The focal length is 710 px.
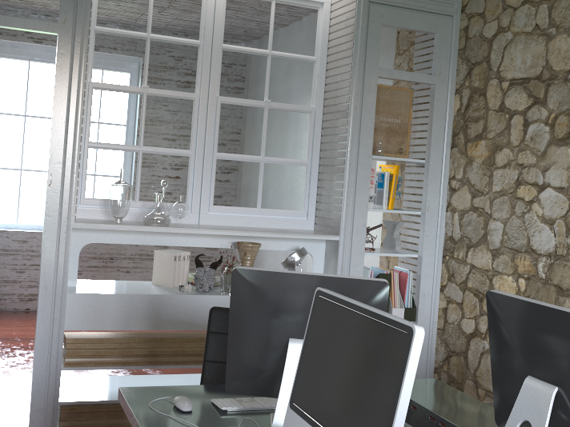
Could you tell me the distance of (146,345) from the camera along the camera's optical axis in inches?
145

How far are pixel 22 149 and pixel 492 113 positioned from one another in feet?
16.0

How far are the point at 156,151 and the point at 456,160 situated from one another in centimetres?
175

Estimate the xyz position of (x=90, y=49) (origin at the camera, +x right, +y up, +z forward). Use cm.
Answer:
(-106, 89, 376)

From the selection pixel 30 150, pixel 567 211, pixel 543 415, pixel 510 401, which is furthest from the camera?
pixel 30 150

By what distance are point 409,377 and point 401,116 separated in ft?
9.86

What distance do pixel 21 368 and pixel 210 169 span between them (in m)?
2.25

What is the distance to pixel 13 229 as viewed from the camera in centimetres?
697

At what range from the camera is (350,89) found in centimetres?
402

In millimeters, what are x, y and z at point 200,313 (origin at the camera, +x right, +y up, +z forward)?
(-449, -532, 3772)

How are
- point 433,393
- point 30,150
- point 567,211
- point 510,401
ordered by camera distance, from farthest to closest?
point 30,150
point 567,211
point 433,393
point 510,401

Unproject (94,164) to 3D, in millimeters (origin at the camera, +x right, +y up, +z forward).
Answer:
(-1047, 271, 3843)

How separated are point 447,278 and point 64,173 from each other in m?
2.28

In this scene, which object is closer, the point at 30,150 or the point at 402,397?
the point at 402,397

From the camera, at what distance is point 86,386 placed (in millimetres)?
3803

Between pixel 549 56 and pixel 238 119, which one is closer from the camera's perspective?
pixel 549 56

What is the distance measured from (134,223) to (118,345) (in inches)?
25.2

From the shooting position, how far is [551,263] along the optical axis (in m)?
3.54

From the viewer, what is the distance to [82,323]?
3.53m

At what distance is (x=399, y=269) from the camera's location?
443 centimetres

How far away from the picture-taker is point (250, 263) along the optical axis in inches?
154

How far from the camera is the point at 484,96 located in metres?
4.03

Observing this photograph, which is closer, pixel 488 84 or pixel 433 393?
pixel 433 393
